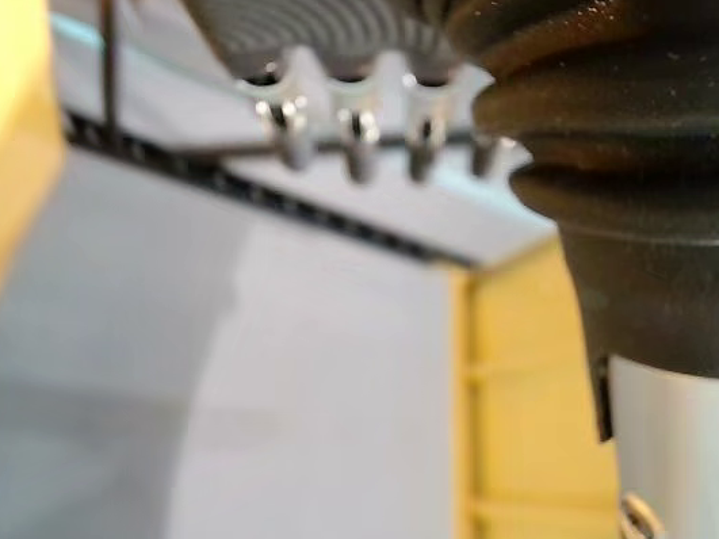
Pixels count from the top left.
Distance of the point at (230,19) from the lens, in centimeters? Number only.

9.4

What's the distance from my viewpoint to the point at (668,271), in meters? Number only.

0.060

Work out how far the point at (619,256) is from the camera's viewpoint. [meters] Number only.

0.064

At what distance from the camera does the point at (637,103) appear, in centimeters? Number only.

4.8

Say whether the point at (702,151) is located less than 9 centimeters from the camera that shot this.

yes

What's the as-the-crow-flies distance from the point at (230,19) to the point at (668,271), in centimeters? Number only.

10.1

